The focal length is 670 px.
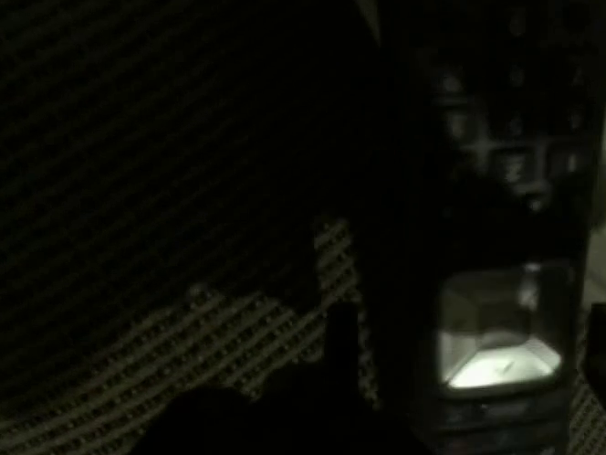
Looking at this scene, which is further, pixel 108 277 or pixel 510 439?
pixel 108 277

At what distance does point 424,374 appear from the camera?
14.4cm

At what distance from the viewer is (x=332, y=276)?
7.31 inches

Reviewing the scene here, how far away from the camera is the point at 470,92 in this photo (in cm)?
12.6

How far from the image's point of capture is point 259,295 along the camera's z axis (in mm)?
180

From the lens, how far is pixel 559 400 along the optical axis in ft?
0.486

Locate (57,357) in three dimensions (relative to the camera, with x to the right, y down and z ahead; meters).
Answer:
(-0.062, 0.033, 0.173)

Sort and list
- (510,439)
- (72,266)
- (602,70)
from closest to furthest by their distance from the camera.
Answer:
(602,70), (510,439), (72,266)

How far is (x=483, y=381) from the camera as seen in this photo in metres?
0.145

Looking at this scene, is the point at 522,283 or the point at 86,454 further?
the point at 86,454

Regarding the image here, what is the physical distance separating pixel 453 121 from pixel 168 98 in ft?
0.256

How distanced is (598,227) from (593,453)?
0.354 feet

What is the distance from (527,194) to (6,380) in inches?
5.33

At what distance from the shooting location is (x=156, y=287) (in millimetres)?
175

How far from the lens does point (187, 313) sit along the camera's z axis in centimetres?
17.7

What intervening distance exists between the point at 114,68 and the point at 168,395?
0.084 metres

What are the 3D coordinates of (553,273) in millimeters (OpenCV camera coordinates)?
(53, 10, 139)

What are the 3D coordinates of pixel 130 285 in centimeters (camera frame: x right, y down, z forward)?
(-4.4, 1.5, 17.4)

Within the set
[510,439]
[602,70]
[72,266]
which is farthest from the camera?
[72,266]

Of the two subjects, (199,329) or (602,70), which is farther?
(199,329)

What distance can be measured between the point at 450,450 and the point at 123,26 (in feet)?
0.418

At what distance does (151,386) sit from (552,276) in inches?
4.16

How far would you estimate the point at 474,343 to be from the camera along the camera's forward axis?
0.465 ft
